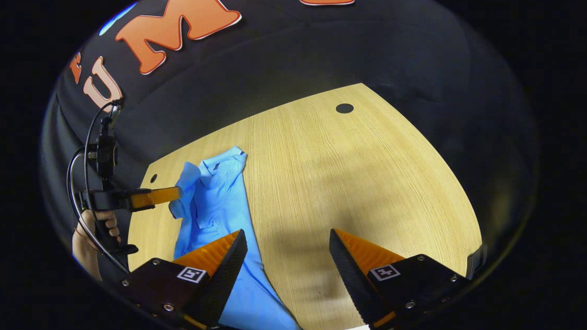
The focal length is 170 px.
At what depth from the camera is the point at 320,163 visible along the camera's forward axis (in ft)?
1.17

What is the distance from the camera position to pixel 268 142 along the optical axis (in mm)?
461

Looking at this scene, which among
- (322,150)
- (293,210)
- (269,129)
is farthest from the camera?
(269,129)

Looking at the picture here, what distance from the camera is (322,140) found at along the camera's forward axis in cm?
39.8

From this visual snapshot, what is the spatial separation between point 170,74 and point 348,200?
608 mm

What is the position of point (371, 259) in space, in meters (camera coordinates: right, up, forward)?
(0.053, -0.072, 0.086)

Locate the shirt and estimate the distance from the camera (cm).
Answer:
(215, 204), 36.9 cm

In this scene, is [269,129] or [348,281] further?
[269,129]

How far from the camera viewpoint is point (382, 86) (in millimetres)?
511

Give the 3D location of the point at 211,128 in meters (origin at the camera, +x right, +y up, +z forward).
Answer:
(-0.325, 0.167, 0.596)

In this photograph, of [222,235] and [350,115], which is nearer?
[222,235]

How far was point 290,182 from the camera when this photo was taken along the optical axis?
1.137 ft

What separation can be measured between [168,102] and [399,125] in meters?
0.72

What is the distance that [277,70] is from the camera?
1.429ft

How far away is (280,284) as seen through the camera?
21.1 cm

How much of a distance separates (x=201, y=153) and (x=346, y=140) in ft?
1.62

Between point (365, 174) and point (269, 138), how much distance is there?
28.7 cm

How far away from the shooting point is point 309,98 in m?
0.55
